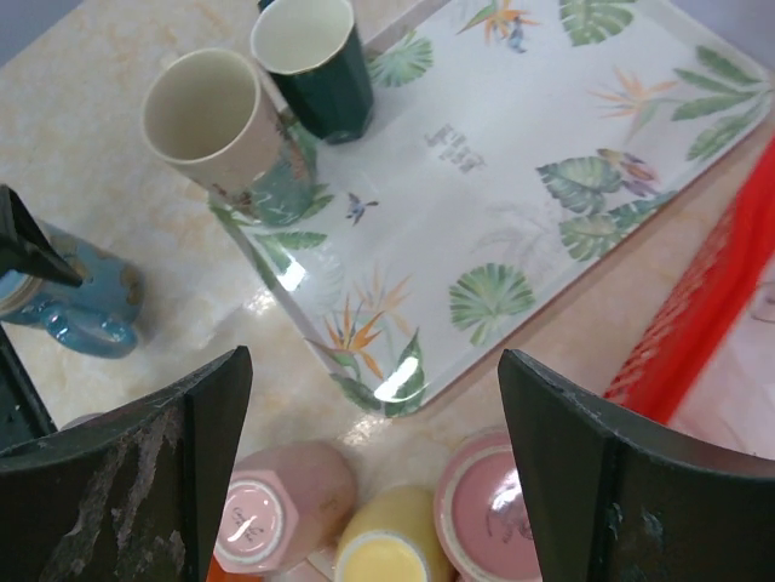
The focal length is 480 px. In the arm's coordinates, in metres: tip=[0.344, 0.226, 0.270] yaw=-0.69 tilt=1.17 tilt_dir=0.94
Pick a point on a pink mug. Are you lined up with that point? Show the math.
Pink mug: pixel (292, 491)
Going straight down, the gripper lands at: (424, 409)
Error right in the picture ≈ -0.076 m
Error up in the picture ≈ -0.054 m
Picture right, in the arm's axes = (cos(yaw), sin(yaw)) = (cos(-0.69), sin(-0.69)) = (0.771, -0.637)
Picture up, in the arm's axes = (-sin(yaw), cos(yaw)) = (0.637, 0.771)
Move = error right · picture right + error up · picture up = -0.076 · (0.771, -0.637) + (-0.054) · (0.637, 0.771) = (-0.093, 0.007) m
New position = tip + move = (0.344, 0.226) + (-0.093, 0.007) = (0.251, 0.233) m
Length of the move = √((-0.093)² + 0.007²) = 0.093 m
Lined up (within 0.02 m)? 0.093 ≥ 0.02, so no
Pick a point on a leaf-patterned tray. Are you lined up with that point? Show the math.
Leaf-patterned tray: pixel (539, 124)
Going straight down, the gripper lands at: (424, 409)
Error right in the picture ≈ 0.112 m
Error up in the picture ≈ 0.251 m
Picture right, in the arm's axes = (cos(yaw), sin(yaw)) = (cos(-0.69), sin(-0.69)) = (0.771, -0.637)
Picture up, in the arm's axes = (-sin(yaw), cos(yaw)) = (0.637, 0.771)
Move = error right · picture right + error up · picture up = 0.112 · (0.771, -0.637) + 0.251 · (0.637, 0.771) = (0.246, 0.122) m
New position = tip + move = (0.344, 0.226) + (0.246, 0.122) = (0.590, 0.348) m
Length of the move = √(0.246² + 0.122²) = 0.275 m
Lined up (within 0.02 m)? 0.275 ≥ 0.02, so no
